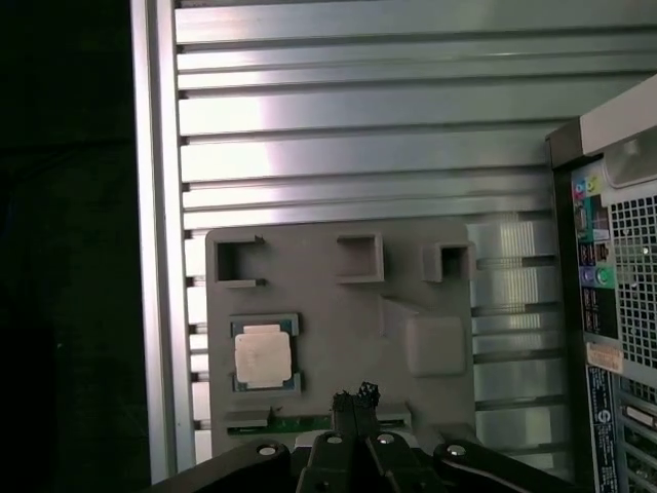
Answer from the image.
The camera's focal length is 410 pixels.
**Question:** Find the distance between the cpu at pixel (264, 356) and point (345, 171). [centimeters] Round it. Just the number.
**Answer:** 17

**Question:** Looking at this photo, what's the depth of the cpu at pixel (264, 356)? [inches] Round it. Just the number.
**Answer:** 13

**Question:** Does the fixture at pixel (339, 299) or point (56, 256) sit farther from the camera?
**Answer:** point (56, 256)

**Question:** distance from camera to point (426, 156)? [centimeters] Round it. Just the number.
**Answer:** 35

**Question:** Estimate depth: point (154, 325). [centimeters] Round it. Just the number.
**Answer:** 34

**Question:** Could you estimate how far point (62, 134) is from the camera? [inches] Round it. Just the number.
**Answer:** 46

